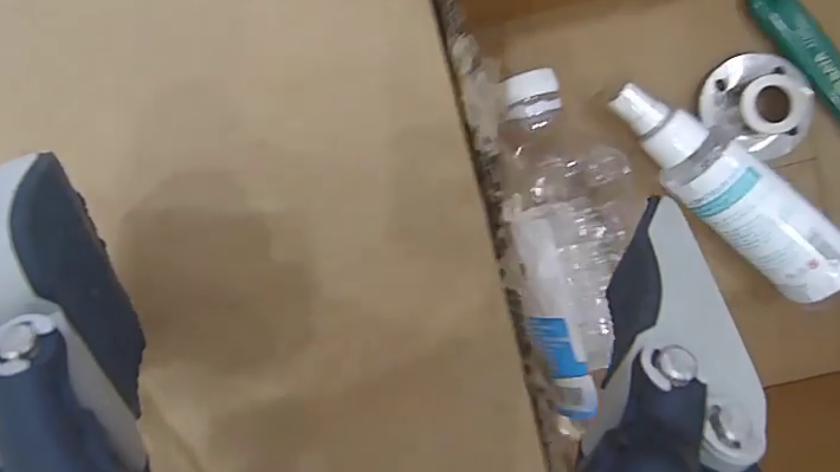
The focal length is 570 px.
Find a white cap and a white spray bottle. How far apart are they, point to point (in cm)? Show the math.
White cap: at (671, 136), depth ≈ 26.7 cm
White spray bottle: at (735, 193), depth ≈ 25.6 cm
Gap across the image ≈ 3.6 cm
Depth gap = 26.7 - 25.6 = 1.1 cm
Straight-line distance = √(gap across the image² + depth gap²) = √(3.6² + 1.1²) = 3.8 cm
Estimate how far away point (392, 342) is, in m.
0.151
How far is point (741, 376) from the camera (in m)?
0.086
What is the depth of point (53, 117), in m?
0.159
